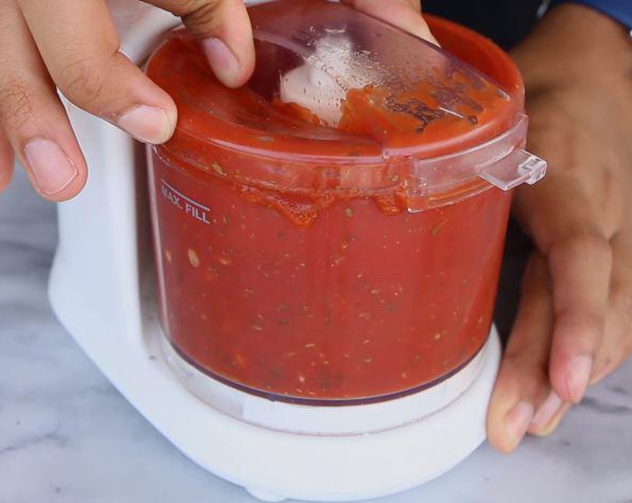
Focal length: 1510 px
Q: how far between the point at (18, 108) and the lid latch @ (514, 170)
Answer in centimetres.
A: Around 14.4 cm, point to point.
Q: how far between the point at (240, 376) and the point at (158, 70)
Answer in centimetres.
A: Around 9.4 cm, point to point.
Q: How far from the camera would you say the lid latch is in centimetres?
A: It's roughly 42.4 cm from the lens.
